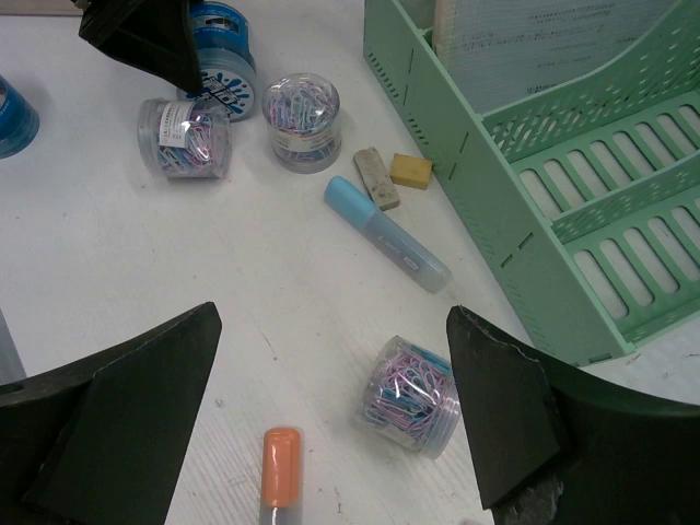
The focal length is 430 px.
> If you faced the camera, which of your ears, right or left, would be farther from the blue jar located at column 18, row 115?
Left
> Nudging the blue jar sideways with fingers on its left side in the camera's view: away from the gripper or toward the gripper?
Toward the gripper
